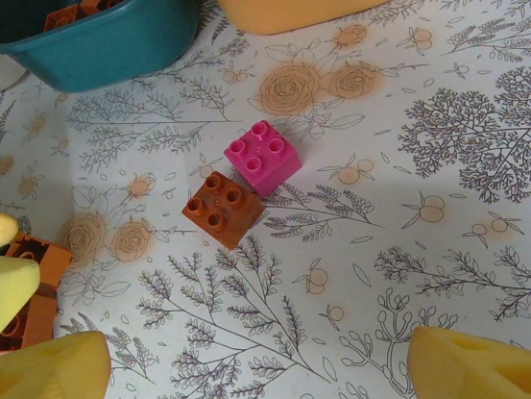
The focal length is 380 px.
Since the studded magenta brick near (263, 155) won't move, the dark teal rounded plastic tray near (108, 47) must go to the right in the image to meet it.
The correct sideways move for the gripper to avoid the loose orange-red brick near (223, 206) is to the right.
the on-screen vertical direction for getting the dark teal rounded plastic tray near (108, 47) to the loose orange-red brick near (223, 206) is down
